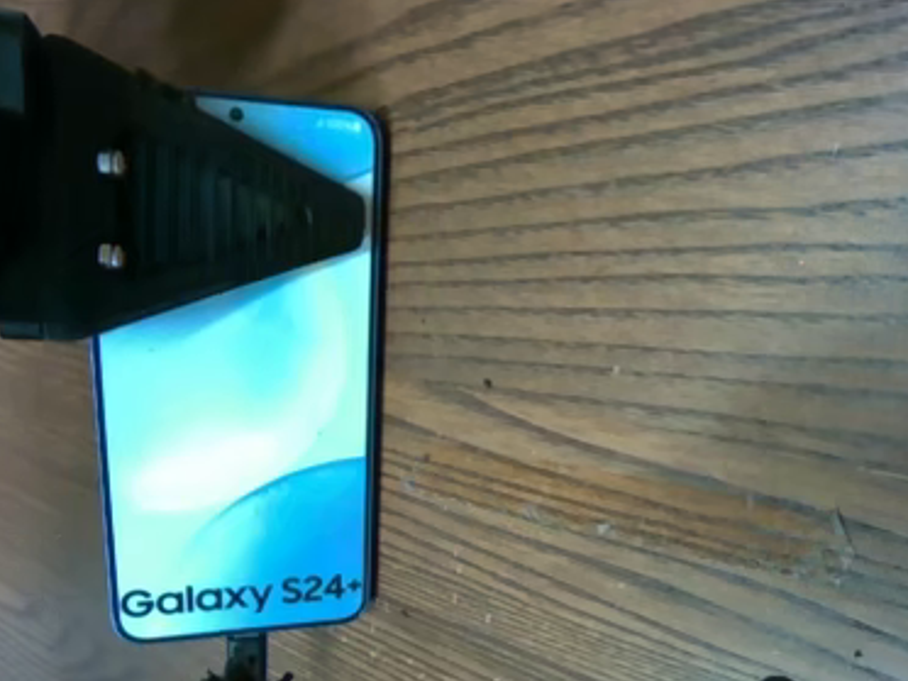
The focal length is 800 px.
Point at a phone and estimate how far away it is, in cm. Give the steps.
Position in the image: (235, 379)
Opposite edges: (93, 366), (376, 373)
Size in pixels = √((376 - 93)² + (373 - 366)²) = 283 px
Physical size ≈ 7.9 cm
Depth = focal length × physical size / size in pixels = 800 × 7.9 / 283 = 22.3 cm
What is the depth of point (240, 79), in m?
0.252
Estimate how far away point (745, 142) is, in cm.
16.8
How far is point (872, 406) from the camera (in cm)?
16.4
